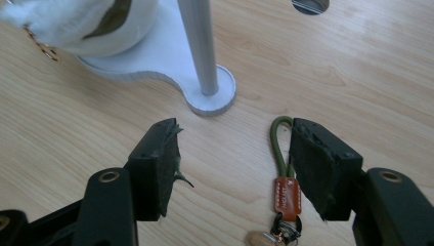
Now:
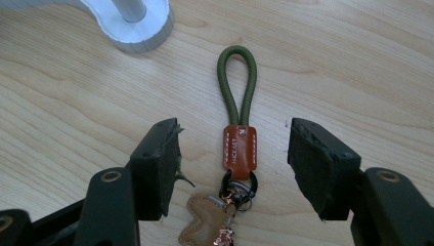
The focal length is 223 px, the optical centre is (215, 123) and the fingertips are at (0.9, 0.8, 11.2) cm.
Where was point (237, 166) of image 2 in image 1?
[286, 210]
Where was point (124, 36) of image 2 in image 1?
[201, 105]
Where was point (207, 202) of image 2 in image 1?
[262, 238]
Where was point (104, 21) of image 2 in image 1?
[188, 93]
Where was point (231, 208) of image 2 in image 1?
[282, 244]
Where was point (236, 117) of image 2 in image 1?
[285, 170]
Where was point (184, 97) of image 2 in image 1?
[243, 152]
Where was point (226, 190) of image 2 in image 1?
[277, 229]
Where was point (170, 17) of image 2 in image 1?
[235, 93]
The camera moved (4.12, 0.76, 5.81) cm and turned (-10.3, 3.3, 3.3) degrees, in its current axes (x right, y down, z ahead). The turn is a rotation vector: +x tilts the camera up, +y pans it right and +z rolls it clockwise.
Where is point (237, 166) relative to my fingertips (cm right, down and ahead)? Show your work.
In image 1: (286, 210)
Lens distortion: small
Corrected for the turn = (286, 210) rotated by (10.3, -3.3, -3.3) degrees = (272, 162)
Parallax in x = 272 - 237 = 35 px
Pixels from centre = 272 - 215 = 57 px
Depth = (focal length * move right - pixels from centre * move ahead) / parallax = (223 * 4.12 - 57 * 5.81) / 35 = (918.76 - 331.17) / 35 = 587.59 / 35 = 16.8 cm
Right of the camera = (x - centre x) * depth / focal length = (237 - 215) * 16.8 / 223 = 1.7 cm
Down from the camera = (y - centre y) * depth / focal length = (166 - 123) * 16.8 / 223 = 3.2 cm
Offset = (right, down, depth) - fingertips = (1.7, 3.2, 16.8) - (0.9, 0.8, 11.2) = (0.8, 2.4, 5.6) cm
Between the fingers? no
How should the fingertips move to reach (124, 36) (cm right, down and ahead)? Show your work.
In image 1: (201, 105)
Lens distortion: small
Corrected for the turn = (201, 105) rotated by (10.3, -3.3, -3.3) degrees = (185, 65)
Parallax in x = 185 - 124 = 61 px
Pixels from centre = 185 - 215 = -30 px
Depth = (focal length * move right - pixels from centre * move ahead) / parallax = (223 * 4.12 - (-30) * 5.81) / 61 = (918.76 - (-174.3)) / 61 = 1093.06 / 61 = 17.9 cm
Right of the camera: about -7.4 cm
Down from the camera: about -7.1 cm
Offset = (right, down, depth) - fingertips = (-7.4, -7.1, 17.9) - (0.9, 0.8, 11.2) = (-8.3, -7.9, 6.7) cm
Between the fingers? no
